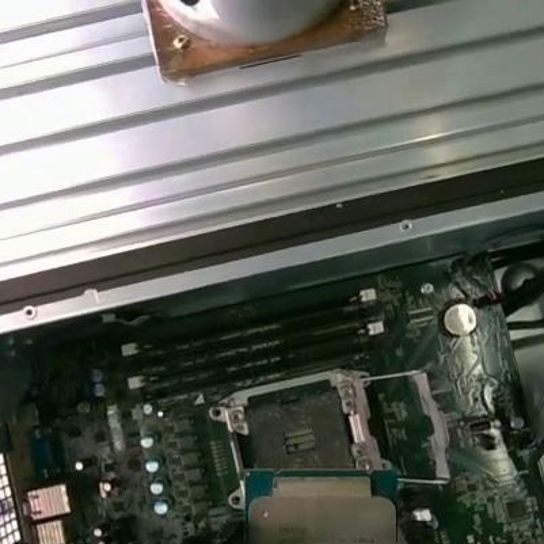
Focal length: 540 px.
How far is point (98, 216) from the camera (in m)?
0.37
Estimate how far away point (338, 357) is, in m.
0.34
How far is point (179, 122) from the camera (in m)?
0.37
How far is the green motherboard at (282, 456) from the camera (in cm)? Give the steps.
Real size: about 28.2 cm
Opposite edges: (66, 488), (526, 422)
Apparent size = sqrt((526 - 66)^2 + (488 - 422)^2) = 465 px
Distance = focal length * real size / apparent size = 540 * 28.2 / 465 = 32.7 cm
